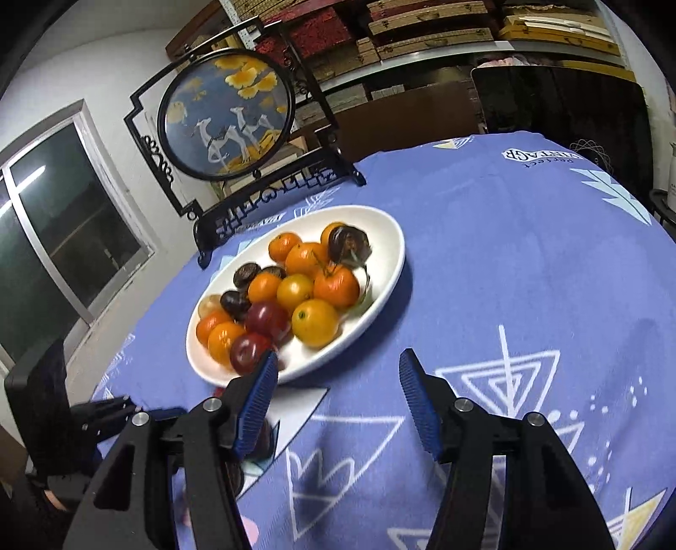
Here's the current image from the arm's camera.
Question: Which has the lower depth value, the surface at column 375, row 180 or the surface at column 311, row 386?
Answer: The surface at column 311, row 386

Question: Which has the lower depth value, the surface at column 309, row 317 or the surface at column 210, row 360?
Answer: The surface at column 309, row 317

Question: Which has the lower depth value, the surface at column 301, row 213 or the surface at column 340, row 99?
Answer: The surface at column 301, row 213

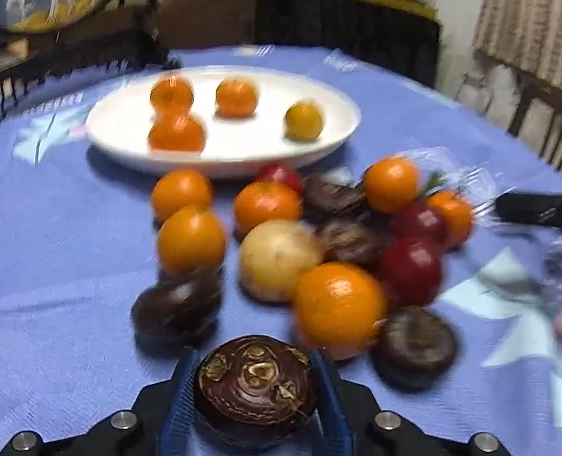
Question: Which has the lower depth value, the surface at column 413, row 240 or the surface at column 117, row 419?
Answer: The surface at column 117, row 419

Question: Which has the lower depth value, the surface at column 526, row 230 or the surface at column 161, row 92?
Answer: The surface at column 526, row 230

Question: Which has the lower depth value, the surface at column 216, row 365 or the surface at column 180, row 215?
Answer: The surface at column 216, row 365

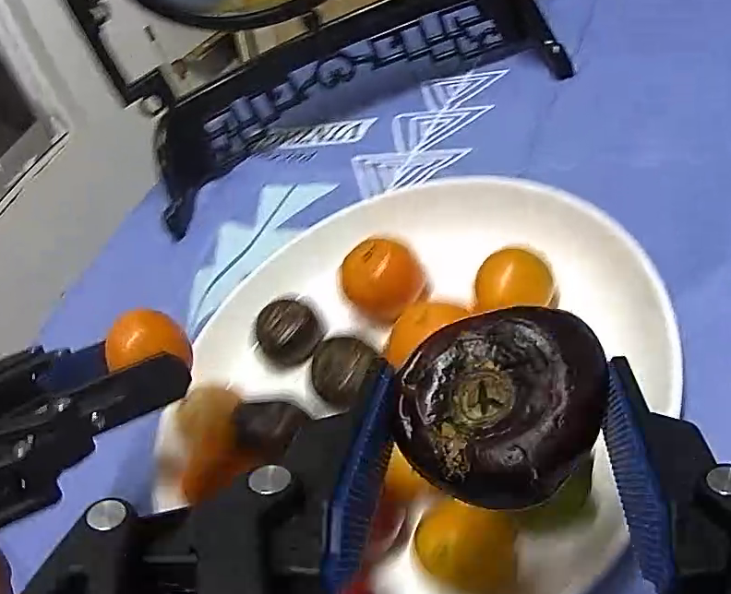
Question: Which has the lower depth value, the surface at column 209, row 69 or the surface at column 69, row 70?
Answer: The surface at column 69, row 70

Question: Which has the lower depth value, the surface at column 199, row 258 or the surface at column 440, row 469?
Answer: The surface at column 440, row 469

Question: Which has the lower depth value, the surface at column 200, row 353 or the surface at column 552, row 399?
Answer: The surface at column 552, row 399

